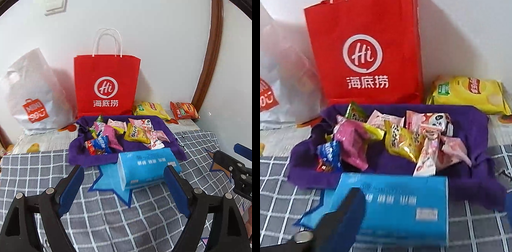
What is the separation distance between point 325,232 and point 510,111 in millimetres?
485

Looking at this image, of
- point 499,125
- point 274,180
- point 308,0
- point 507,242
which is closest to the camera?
point 507,242

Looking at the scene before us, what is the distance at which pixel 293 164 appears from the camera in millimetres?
390

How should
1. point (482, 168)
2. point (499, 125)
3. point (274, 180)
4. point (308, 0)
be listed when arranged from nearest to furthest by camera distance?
point (482, 168)
point (274, 180)
point (499, 125)
point (308, 0)

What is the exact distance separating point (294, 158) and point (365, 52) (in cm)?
24.5

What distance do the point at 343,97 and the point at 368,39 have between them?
156 millimetres

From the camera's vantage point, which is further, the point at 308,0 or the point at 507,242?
the point at 308,0

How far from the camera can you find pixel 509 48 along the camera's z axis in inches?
18.86

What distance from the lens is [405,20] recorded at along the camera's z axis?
384 mm

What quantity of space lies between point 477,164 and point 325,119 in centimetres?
33.8

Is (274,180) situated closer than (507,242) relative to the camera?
No

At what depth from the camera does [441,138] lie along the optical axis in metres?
0.387

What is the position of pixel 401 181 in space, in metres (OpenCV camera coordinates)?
(0.020, 0.073, 0.298)

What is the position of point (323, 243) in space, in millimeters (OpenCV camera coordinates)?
(-26, 43, 77)

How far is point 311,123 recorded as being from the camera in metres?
0.557

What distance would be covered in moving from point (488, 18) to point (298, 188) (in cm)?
53.4

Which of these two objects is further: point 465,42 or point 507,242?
point 465,42

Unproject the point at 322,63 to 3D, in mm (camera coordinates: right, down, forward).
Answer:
(-144, -136, 480)

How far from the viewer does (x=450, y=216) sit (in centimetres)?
30.3

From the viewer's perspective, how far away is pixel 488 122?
428 millimetres

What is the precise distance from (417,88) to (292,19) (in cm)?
38.1

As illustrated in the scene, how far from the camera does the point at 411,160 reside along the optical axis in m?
0.368

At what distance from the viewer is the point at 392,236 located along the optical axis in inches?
10.13
